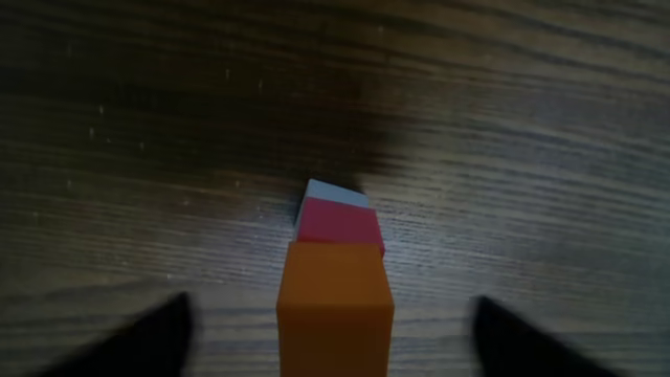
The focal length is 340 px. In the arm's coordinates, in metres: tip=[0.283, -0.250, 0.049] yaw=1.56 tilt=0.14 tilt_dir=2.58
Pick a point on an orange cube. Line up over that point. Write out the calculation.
Orange cube: at (335, 304)
Spot straight below the gripper: (328, 314)
Gap right in the picture: about 0.002 m
Gap up in the picture: about 0.017 m
Picture right, in the arm's axes = (cos(yaw), sin(yaw)) = (cos(1.56), sin(1.56)) = (0.011, 1.000)
Picture up, in the arm's axes = (-sin(yaw), cos(yaw)) = (-1.000, 0.011)
Move = gap right * picture right + gap up * picture up = 0.002 * (0.011, 1.000) + 0.017 * (-1.000, 0.011) = (-0.017, 0.002) m
New position = tip + move = (0.283, -0.250) + (-0.017, 0.002) = (0.266, -0.248) m
Length of the move = sqrt((-0.017)^2 + 0.002^2) = 0.017 m
Lined up before the move (within 0.02 m)? 0.017 < 0.02, so yes
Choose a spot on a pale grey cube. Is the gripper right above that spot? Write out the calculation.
Pale grey cube: at (335, 194)
Spot straight below the gripper: (328, 314)
Gap right in the picture: about 0.004 m
Gap up in the picture: about 0.017 m
Picture right, in the arm's axes = (cos(yaw), sin(yaw)) = (cos(1.56), sin(1.56)) = (0.011, 1.000)
Picture up, in the arm's axes = (-sin(yaw), cos(yaw)) = (-1.000, 0.011)
Move = gap right * picture right + gap up * picture up = 0.004 * (0.011, 1.000) + 0.017 * (-1.000, 0.011) = (-0.017, 0.004) m
New position = tip + move = (0.283, -0.250) + (-0.017, 0.004) = (0.266, -0.246) m
Length of the move = sqrt((-0.017)^2 + 0.004^2) = 0.017 m
Lined up (within 0.02 m)? 0.017 < 0.02, so yes
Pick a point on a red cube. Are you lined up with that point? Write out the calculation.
Red cube: at (340, 223)
Spot straight below the gripper: (328, 314)
Gap right in the picture: about 0.005 m
Gap up in the picture: about 0.018 m
Picture right, in the arm's axes = (cos(yaw), sin(yaw)) = (cos(1.56), sin(1.56)) = (0.011, 1.000)
Picture up, in the arm's axes = (-sin(yaw), cos(yaw)) = (-1.000, 0.011)
Move = gap right * picture right + gap up * picture up = 0.005 * (0.011, 1.000) + 0.018 * (-1.000, 0.011) = (-0.018, 0.005) m
New position = tip + move = (0.283, -0.250) + (-0.018, 0.005) = (0.265, -0.245) m
Length of the move = sqrt((-0.018)^2 + 0.005^2) = 0.019 m
Lined up (within 0.02 m)? 0.019 < 0.02, so yes
